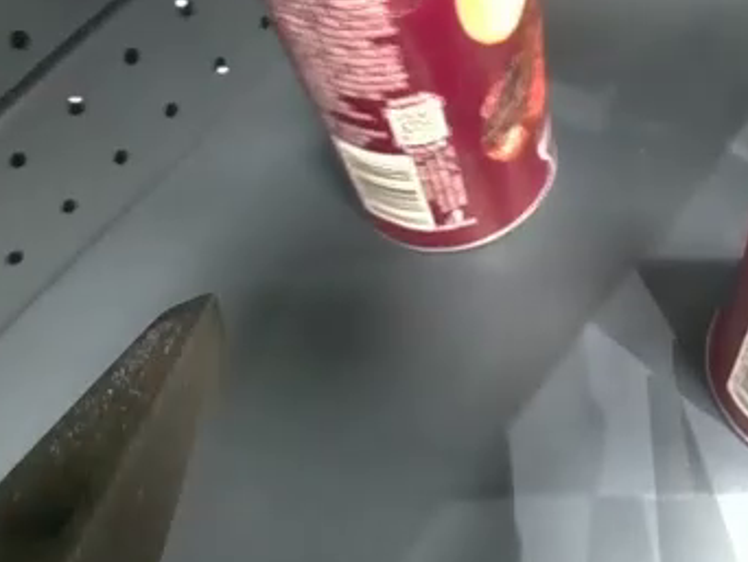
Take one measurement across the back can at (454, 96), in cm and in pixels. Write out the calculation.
True size: about 6.1 cm
Edge pixels: (317, 109), (548, 88)
Apparent size = sqrt((548 - 317)^2 + (109 - 88)^2) = 232 px
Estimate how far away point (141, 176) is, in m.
0.256
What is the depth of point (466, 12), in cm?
15.3
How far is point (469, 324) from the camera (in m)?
0.212
